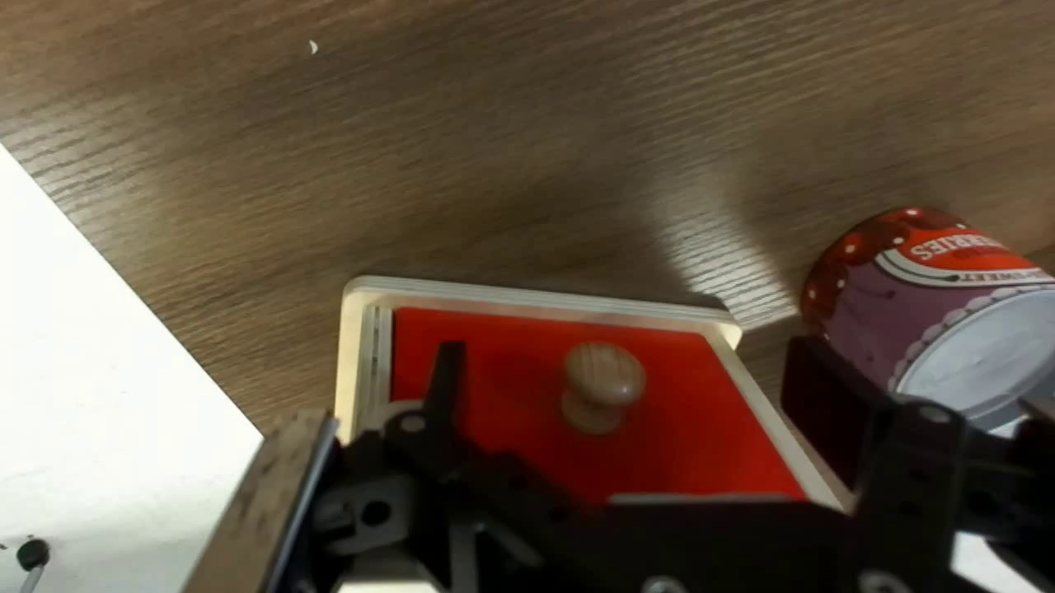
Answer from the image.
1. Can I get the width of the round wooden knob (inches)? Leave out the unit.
0.8
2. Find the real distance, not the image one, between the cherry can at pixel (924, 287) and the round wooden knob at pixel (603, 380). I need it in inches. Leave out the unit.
3.9
